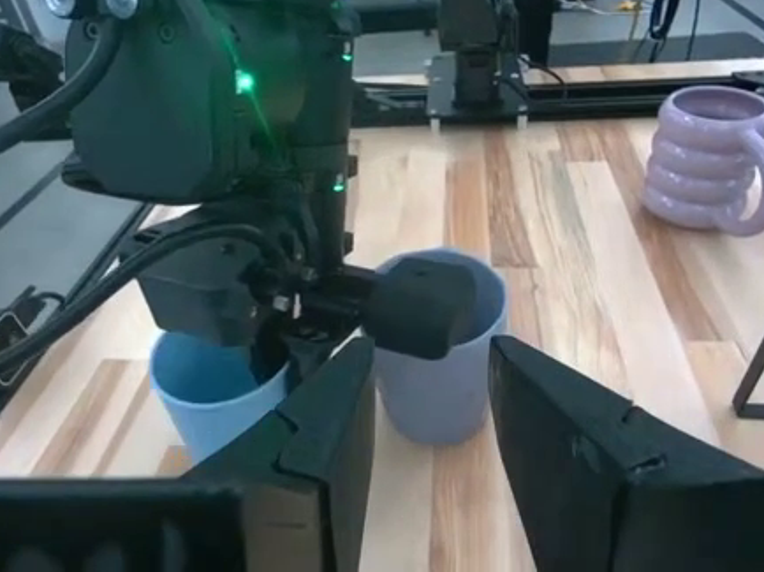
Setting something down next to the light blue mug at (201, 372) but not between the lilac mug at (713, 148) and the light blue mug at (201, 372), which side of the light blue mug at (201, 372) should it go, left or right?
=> left
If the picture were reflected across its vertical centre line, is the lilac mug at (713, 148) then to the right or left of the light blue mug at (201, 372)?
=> left
